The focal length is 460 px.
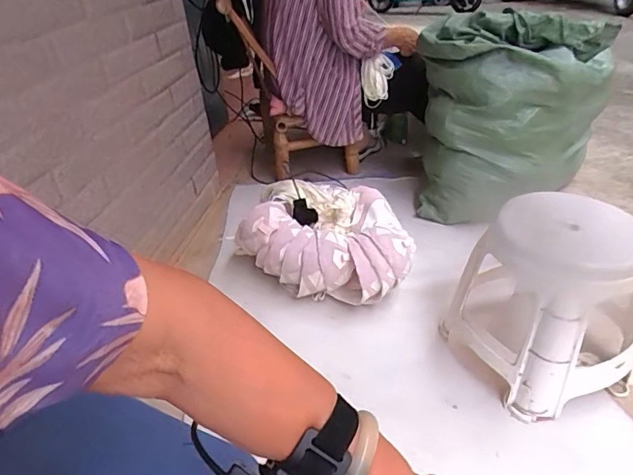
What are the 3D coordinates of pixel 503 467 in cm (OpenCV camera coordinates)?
(31.4, 38.5, 76.0)

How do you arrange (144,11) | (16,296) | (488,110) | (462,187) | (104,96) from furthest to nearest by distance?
(462,187) → (488,110) → (144,11) → (104,96) → (16,296)

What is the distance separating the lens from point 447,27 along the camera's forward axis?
1151mm

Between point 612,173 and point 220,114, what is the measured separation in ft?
4.42

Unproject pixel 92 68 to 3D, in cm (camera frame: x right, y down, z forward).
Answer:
(-42.3, -31.9, 87.8)

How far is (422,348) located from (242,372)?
2.462 ft

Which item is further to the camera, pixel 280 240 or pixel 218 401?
pixel 280 240

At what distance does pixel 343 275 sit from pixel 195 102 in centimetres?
67.1

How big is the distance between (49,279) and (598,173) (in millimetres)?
1778

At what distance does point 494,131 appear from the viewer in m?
1.16

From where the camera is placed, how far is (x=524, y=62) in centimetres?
108.2

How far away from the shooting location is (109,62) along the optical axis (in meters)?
0.92

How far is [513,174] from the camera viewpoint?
122.6 centimetres

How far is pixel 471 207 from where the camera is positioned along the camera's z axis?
52.41 inches

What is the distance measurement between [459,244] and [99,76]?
0.92 meters

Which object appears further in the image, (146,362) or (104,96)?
(104,96)

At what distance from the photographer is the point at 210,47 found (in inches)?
59.82

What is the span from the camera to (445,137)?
1.26 metres

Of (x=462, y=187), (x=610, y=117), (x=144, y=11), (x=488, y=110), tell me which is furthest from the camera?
(x=610, y=117)

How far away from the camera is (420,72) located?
139.6 cm

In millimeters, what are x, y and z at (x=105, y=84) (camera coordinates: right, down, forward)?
(-417, -304, 922)

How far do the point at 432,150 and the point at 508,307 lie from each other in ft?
1.72
